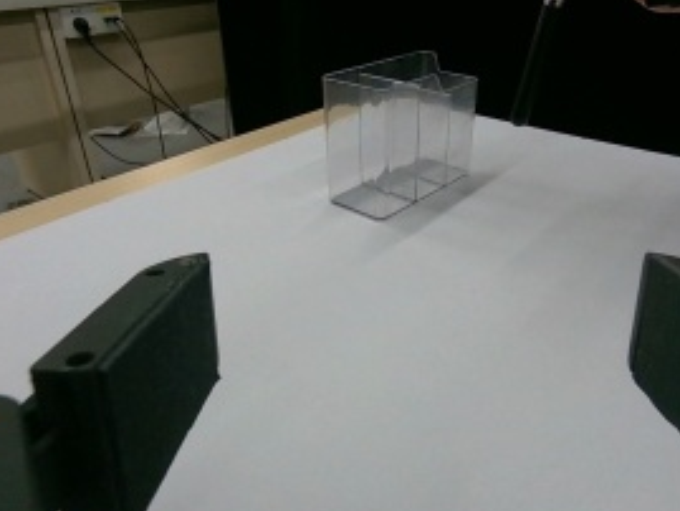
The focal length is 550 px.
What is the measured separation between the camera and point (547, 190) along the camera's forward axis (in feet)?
1.523

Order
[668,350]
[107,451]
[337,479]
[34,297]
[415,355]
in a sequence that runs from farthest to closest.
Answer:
[34,297] > [415,355] > [337,479] > [668,350] > [107,451]

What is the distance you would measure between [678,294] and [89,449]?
90 mm

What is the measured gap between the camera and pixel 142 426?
7.5 cm

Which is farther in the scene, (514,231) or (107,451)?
(514,231)

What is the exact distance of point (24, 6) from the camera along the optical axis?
54.44 inches

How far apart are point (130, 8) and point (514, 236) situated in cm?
156.0

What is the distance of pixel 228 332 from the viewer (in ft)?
1.017

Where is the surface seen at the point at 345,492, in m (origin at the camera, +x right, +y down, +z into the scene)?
(0.002, 0.095, 0.221)

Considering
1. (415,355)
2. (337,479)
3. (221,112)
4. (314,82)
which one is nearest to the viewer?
(337,479)

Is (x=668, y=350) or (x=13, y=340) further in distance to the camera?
(x=13, y=340)

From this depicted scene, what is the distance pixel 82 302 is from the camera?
33.8 cm

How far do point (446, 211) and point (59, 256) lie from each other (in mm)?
280

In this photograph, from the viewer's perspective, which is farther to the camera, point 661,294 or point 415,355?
point 415,355

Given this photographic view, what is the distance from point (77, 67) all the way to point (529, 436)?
1664 mm

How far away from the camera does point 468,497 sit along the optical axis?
216 mm

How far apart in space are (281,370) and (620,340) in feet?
0.609

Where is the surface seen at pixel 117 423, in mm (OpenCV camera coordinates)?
(-27, 20, 69)

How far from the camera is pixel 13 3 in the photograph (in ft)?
4.487

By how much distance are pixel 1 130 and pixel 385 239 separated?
1473 mm

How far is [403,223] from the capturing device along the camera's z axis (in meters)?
0.417

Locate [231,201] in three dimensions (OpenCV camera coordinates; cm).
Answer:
(-8.7, -4.4, 45.4)

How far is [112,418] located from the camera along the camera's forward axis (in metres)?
0.068
